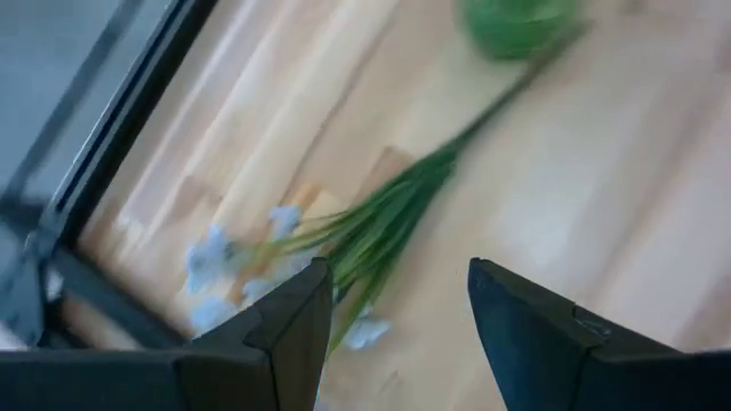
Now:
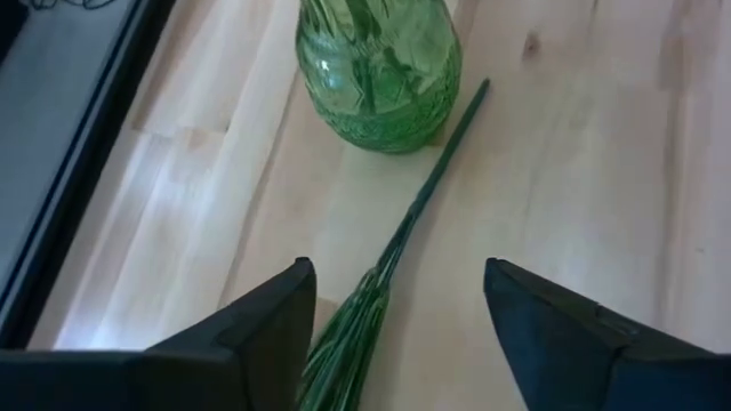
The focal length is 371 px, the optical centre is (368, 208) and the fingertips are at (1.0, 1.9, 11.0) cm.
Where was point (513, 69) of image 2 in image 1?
[615, 18]
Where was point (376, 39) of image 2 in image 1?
out of view
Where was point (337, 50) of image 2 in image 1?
out of view
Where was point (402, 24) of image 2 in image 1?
out of view
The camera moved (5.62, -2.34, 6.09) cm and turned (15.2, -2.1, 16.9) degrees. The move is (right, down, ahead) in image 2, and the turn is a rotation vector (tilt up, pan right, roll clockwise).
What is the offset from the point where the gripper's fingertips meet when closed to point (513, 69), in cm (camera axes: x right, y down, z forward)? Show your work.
Same point in image 1: (615, 18)
Lens distortion: small
With the camera's turn undone = (615, 18) rotated by (-15.2, 2.1, -16.9) degrees = (559, 69)
Disparity in x = 559 - 513 = 46 px
Pixels from centre = 559 - 368 = 191 px
Depth = (focal length · move right - pixels from centre · move ahead) / disparity = (371 · 5.62 - 191 · 6.09) / 46 = (2085.02 - 1163.19) / 46 = 921.83 / 46 = 20.0 cm
Right of the camera = (x - centre x) · depth / focal length = (513 - 368) · 20.0 / 371 = 7.8 cm
Down from the camera = (y - centre y) · depth / focal length = (69 - 208) · 20.0 / 371 = -7.5 cm
Offset = (right, down, depth) - fingertips = (7.8, -7.5, 20.0) - (1.0, 1.9, 11.0) = (6.8, -9.4, 9.0) cm
Would the fingertips close on that exact spot? no
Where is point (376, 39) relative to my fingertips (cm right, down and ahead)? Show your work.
Same point in image 1: out of view, so can't triangulate
Depth by eye ≈ 13.9 cm
Right of the camera = (x - centre x) · depth / focal length = (376 - 368) · 13.9 / 371 = 0.3 cm
Down from the camera = (y - centre y) · depth / focal length = (39 - 208) · 13.9 / 371 = -6.3 cm
Offset = (right, down, depth) - fingertips = (0.3, -6.3, 13.9) - (1.0, 1.9, 11.0) = (-0.7, -8.2, 2.9) cm
Would the fingertips close on that exact spot? no
